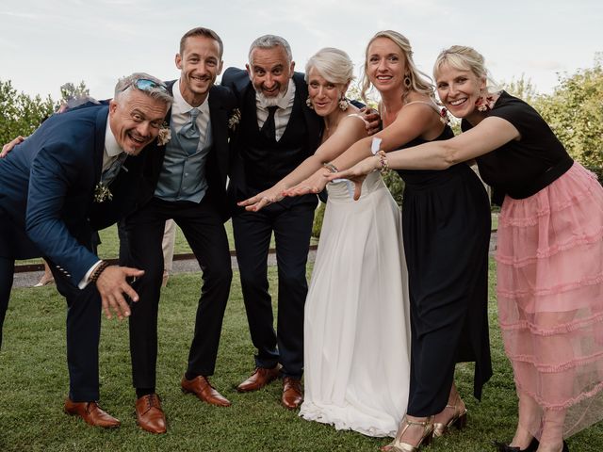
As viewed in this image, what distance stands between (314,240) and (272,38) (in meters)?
11.5

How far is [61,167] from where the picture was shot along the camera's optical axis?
11.2 ft

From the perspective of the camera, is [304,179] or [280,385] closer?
[304,179]

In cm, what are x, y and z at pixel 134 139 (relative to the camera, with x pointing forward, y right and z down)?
(364, -90, -46)

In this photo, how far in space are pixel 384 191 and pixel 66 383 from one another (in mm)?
2634

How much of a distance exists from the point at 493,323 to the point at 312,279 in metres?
3.29

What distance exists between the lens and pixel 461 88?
11.6ft

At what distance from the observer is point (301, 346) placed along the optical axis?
4645mm

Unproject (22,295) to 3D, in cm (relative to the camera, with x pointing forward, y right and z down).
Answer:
(832, -342, 85)

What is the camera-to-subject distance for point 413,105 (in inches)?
144

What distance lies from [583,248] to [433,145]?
90 centimetres

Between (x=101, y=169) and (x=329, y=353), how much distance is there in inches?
68.2

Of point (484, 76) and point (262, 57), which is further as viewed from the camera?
point (262, 57)

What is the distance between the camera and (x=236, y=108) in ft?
14.9

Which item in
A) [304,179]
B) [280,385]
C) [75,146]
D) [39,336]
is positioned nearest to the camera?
[75,146]

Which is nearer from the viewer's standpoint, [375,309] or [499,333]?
[375,309]

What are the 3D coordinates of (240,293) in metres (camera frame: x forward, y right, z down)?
(8.55, -0.76, 0.85)

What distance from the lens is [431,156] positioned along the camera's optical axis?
11.0 feet

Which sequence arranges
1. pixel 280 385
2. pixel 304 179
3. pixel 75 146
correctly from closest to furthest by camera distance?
pixel 75 146 < pixel 304 179 < pixel 280 385

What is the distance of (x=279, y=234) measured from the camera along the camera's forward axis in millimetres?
4645

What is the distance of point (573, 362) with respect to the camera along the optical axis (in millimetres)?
3408

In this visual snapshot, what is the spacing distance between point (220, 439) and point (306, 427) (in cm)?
52

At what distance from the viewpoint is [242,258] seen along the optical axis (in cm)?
466
